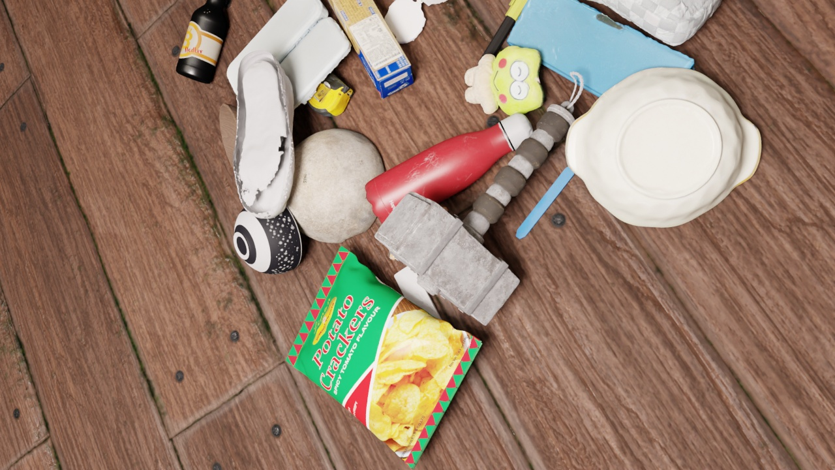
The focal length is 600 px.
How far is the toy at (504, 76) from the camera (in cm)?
80.8
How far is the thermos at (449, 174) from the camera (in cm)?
81.4
